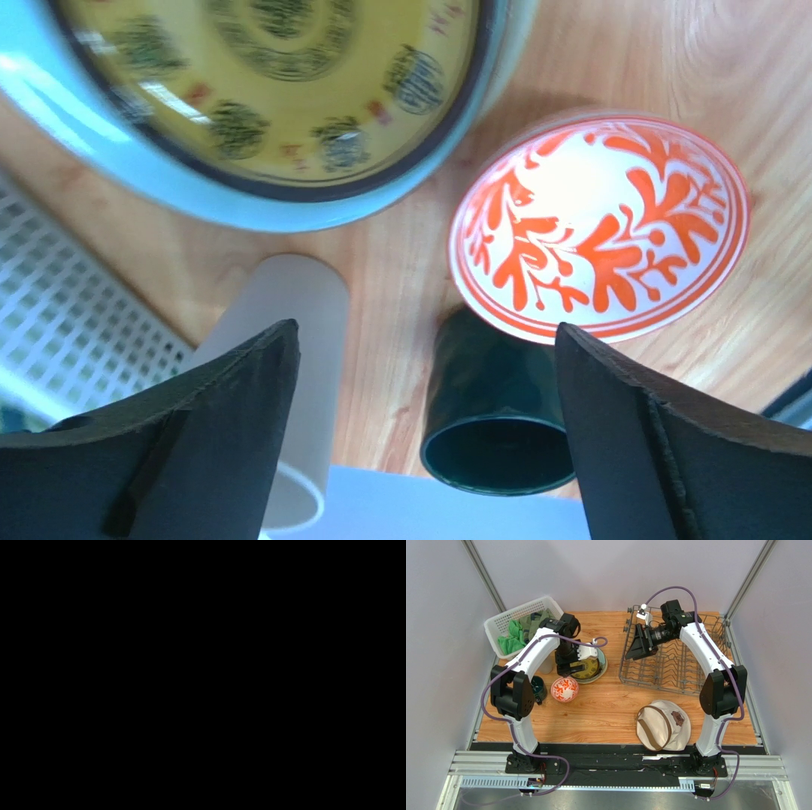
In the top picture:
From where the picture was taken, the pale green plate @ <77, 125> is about 0.188 m away.
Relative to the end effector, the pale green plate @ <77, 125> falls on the left.
